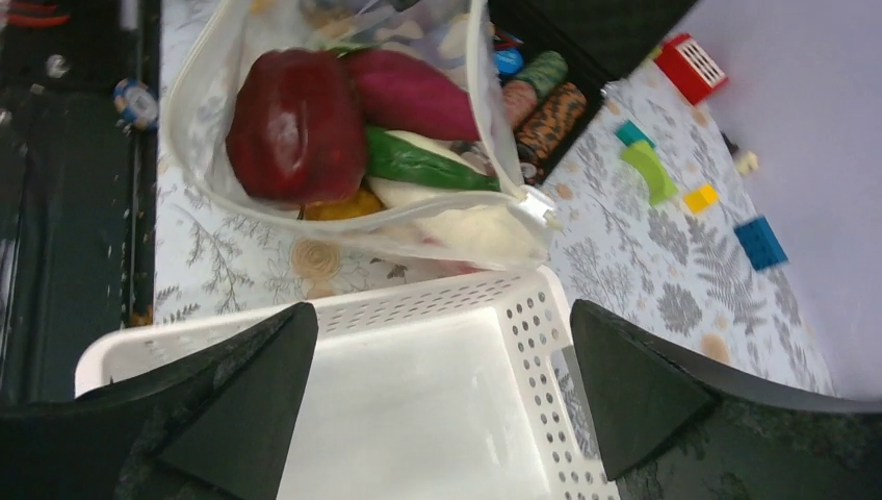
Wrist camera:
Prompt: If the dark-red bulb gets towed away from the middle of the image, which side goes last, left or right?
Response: right

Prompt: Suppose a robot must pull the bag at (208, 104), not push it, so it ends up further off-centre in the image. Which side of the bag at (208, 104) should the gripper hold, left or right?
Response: left

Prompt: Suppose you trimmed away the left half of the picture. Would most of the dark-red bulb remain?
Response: no

